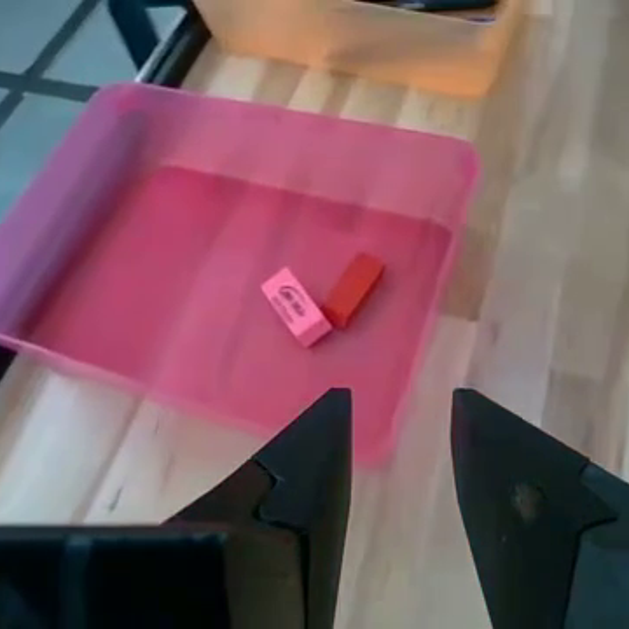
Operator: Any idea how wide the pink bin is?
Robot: 0.259 m
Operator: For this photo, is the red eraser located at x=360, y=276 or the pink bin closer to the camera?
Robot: the red eraser
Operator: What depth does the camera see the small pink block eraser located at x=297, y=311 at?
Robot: 0.342 m
